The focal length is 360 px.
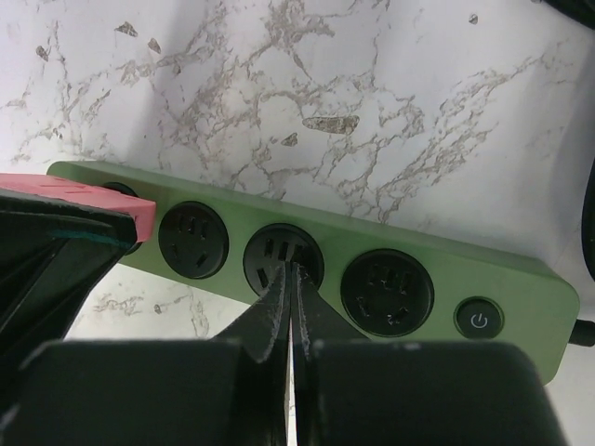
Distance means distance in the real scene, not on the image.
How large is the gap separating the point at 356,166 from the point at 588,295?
0.367ft

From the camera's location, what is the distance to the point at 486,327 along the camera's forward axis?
135mm

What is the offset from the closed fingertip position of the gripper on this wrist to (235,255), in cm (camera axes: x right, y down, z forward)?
(-2.5, -0.6, 1.5)

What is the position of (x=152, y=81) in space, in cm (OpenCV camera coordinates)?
(-7.8, -7.8, 19.6)

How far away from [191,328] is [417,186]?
0.148 metres

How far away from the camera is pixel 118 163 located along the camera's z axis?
0.211m

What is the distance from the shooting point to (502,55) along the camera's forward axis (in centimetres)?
14.7

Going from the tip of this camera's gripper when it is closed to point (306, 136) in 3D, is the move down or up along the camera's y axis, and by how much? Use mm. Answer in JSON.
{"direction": "up", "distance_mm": 63}

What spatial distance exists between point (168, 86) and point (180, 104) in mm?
12

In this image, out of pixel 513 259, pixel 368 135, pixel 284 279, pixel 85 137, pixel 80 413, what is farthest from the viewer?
pixel 85 137

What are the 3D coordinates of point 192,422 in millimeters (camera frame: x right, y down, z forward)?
(-9, 16, 30)

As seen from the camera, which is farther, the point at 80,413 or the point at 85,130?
the point at 85,130

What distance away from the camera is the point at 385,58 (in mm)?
161

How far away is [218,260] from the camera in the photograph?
6.51 inches

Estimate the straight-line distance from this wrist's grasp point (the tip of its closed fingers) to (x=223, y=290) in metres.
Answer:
0.039

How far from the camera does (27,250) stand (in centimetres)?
9.4

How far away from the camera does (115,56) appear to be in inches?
7.91

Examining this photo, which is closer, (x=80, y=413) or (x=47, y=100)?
(x=80, y=413)

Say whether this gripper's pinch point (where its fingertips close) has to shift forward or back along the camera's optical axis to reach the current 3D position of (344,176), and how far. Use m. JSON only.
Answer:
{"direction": "forward", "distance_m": 0.025}

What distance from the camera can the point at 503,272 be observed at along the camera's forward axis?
0.133m

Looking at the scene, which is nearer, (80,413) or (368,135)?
(80,413)

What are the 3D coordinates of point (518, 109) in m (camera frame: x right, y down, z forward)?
(0.092, -0.047, 0.149)

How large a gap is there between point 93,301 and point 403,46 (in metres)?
0.230

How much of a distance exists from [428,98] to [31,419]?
0.547 feet

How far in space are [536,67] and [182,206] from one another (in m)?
0.161

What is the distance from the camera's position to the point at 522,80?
0.482 feet

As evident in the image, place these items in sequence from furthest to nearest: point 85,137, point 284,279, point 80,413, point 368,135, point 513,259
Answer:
1. point 85,137
2. point 368,135
3. point 513,259
4. point 284,279
5. point 80,413
